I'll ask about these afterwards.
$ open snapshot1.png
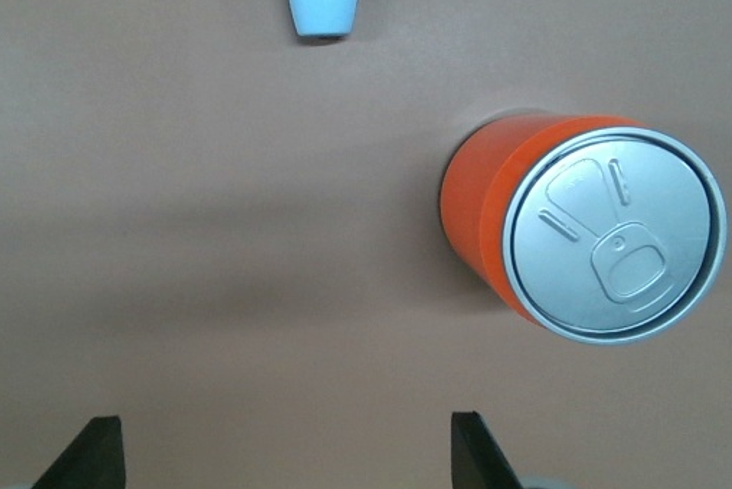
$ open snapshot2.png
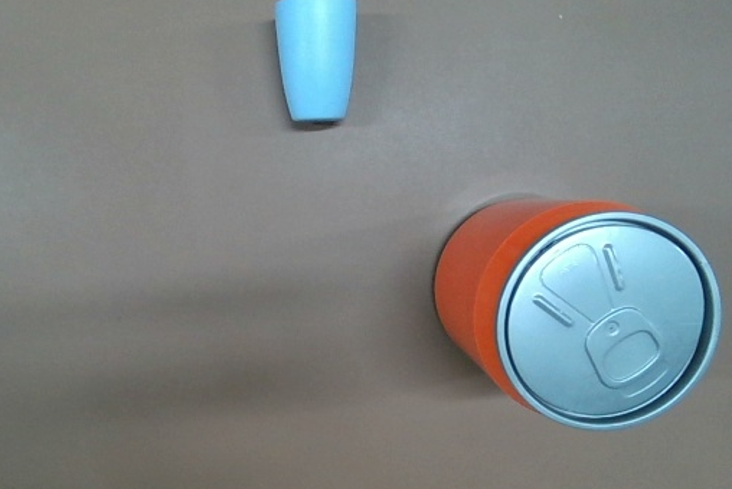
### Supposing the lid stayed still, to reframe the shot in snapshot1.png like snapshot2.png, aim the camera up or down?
up

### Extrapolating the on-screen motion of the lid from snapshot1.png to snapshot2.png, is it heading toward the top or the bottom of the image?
the bottom

